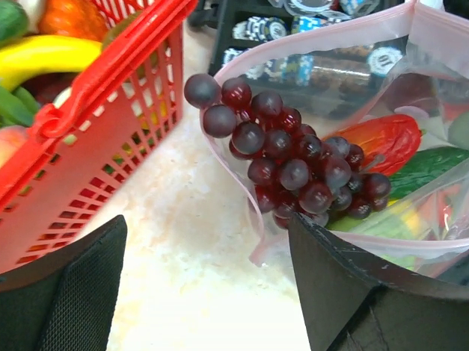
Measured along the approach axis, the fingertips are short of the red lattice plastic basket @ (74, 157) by 0.101 metres.
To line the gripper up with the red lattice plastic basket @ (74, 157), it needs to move 0.110 metres to the left.
